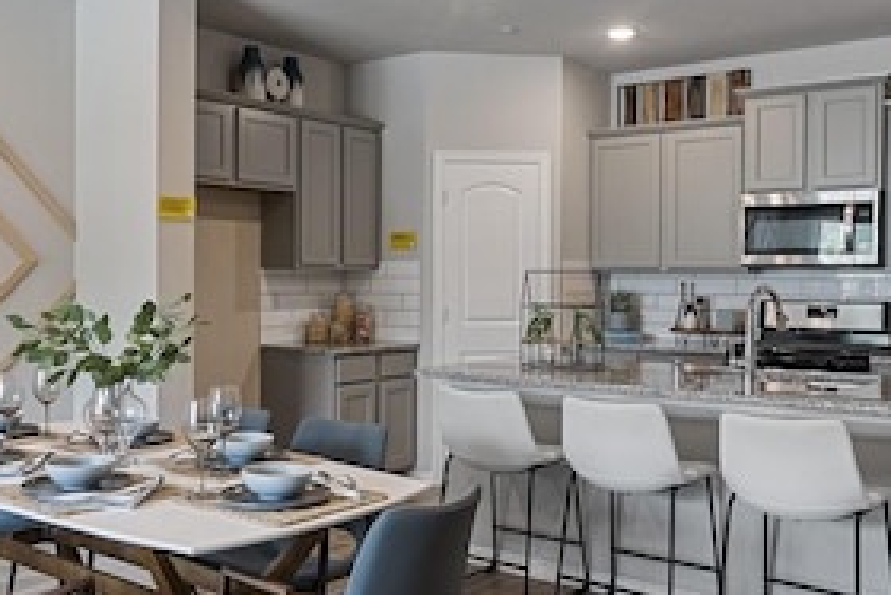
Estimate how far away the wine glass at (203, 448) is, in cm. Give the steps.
Edges: (210, 392), (201, 494)
True size ~ 27.5 cm
Size in pixels = sqrt((210 - 201)**2 + (494 - 392)**2) = 102 px
Focal length ~ 970 px
Distance = focal length * true size / size in pixels = 970 * 27.5 / 102 = 261.5 cm
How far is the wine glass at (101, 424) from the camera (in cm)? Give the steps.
Edges: (100, 388), (102, 450)
True size ~ 17.4 cm
Size in pixels = sqrt((102 - 100)**2 + (450 - 388)**2) = 62 px
Distance = focal length * true size / size in pixels = 970 * 17.4 / 62 = 272.2 cm
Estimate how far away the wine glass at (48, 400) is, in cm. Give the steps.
Edges: (57, 372), (50, 432)
True size ~ 18.0 cm
Size in pixels = sqrt((57 - 50)**2 + (432 - 372)**2) = 60 px
Distance = focal length * true size / size in pixels = 970 * 18.0 / 60 = 291.0 cm
